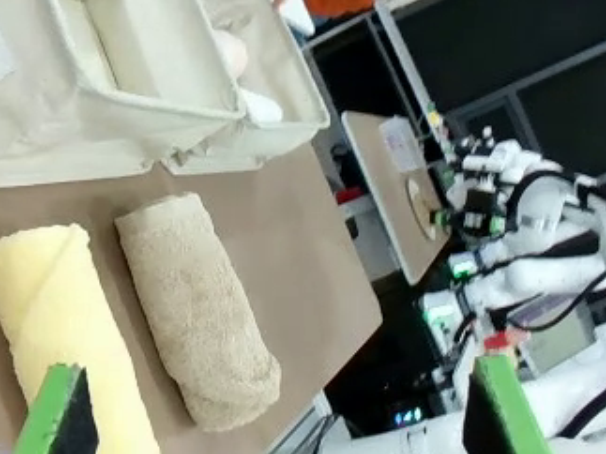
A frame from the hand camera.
How long is the beige towel at [212, 349] please? About 202 mm.
